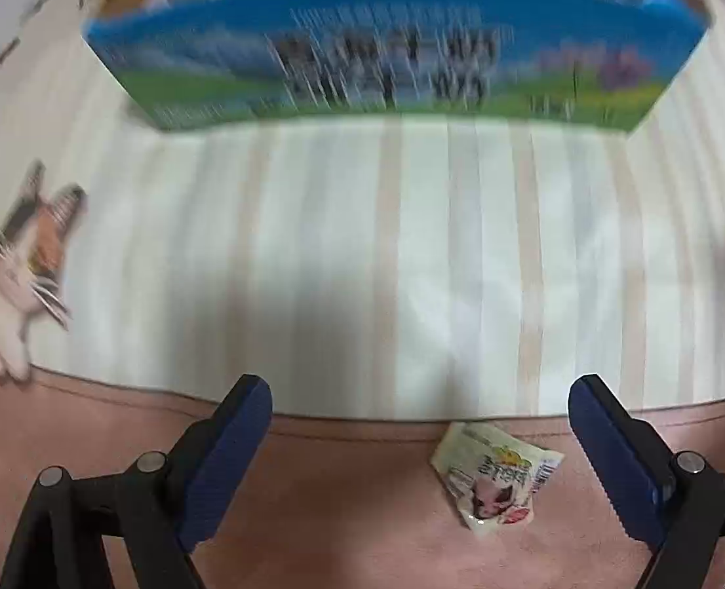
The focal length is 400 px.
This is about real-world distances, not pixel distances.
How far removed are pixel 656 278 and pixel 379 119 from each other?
0.192 metres

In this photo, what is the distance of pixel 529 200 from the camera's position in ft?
0.672

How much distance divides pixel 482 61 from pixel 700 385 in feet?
0.725

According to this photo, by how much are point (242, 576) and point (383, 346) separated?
17.4 cm

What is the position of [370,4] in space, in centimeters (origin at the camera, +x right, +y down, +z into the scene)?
(-0.1, -11.9, 13.5)

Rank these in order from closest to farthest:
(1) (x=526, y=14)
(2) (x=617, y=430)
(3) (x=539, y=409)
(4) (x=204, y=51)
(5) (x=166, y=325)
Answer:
1. (2) (x=617, y=430)
2. (1) (x=526, y=14)
3. (4) (x=204, y=51)
4. (3) (x=539, y=409)
5. (5) (x=166, y=325)

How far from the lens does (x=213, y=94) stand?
0.655ft

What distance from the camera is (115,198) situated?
0.765 ft

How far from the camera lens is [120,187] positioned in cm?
23.5

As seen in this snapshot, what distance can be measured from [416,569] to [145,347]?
205 millimetres

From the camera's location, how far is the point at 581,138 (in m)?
0.206

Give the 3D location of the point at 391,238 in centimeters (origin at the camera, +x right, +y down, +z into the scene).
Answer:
(1.5, -2.9, 21.1)

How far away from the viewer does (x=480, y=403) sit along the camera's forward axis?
0.197 m

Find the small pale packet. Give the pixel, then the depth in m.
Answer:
(496, 481), 0.187 m

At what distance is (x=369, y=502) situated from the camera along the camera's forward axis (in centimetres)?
19.9

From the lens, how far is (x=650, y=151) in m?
0.196

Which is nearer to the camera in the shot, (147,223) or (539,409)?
(539,409)

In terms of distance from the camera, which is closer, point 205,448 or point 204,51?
point 205,448
